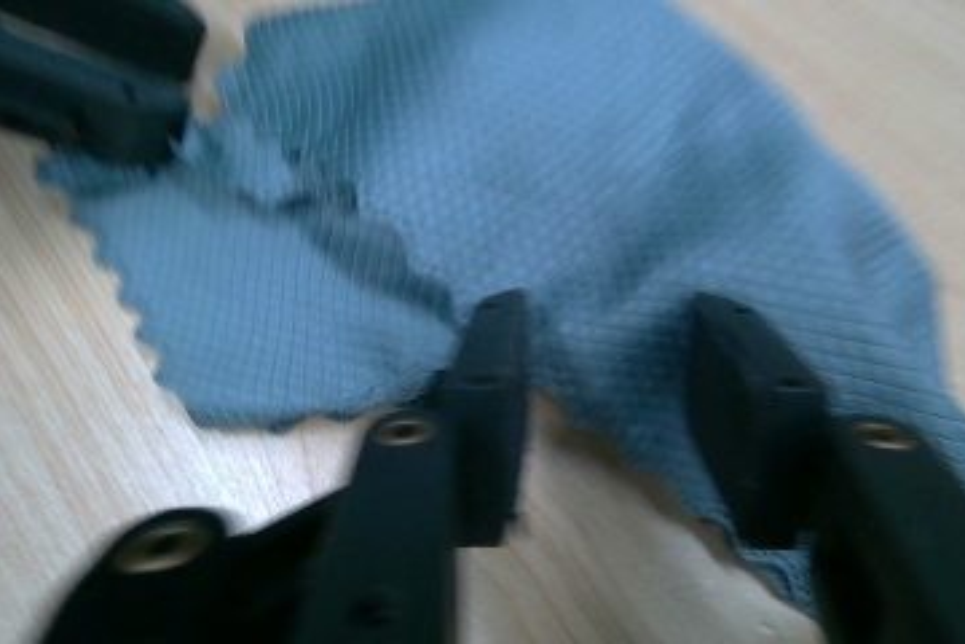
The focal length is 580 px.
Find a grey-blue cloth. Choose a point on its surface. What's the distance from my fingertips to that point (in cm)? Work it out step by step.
Where the fingertips would meet: at (608, 355), depth ≈ 11.2 cm
Grey-blue cloth: at (457, 151), depth ≈ 12.1 cm
Forward = object depth - fingertip depth = 12.1 - 11.2 = 0.9 cm
Right of the fingertips ≈ -3.1 cm
Down from the fingertips ≈ -4.2 cm
Straight-line distance = √(forward² + right² + down²) = √(0.9² + (-3.1)² + (-4.2)²) = 5.3 cm
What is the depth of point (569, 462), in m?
0.12
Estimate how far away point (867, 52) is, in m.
0.17
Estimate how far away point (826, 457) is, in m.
0.07
